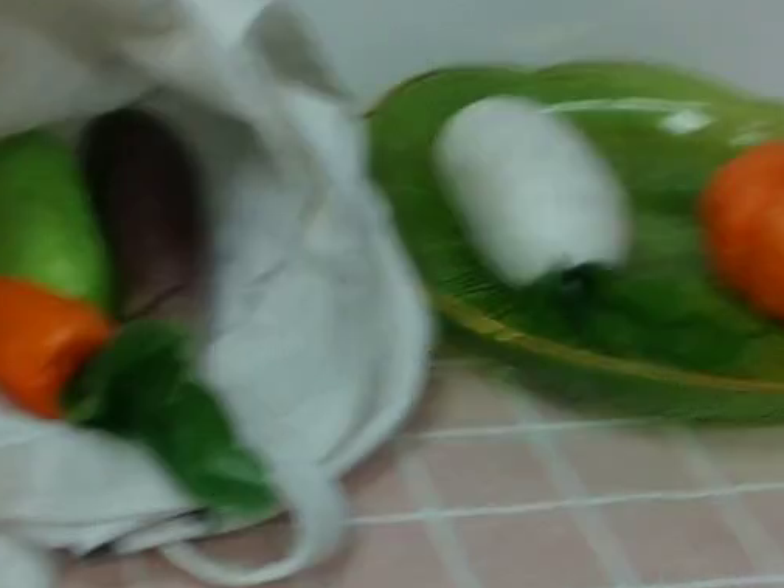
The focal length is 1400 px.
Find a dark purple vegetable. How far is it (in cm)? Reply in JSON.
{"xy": [143, 176], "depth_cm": 48.6}
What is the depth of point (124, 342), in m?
0.429
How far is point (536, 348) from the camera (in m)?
0.478
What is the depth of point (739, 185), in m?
0.511
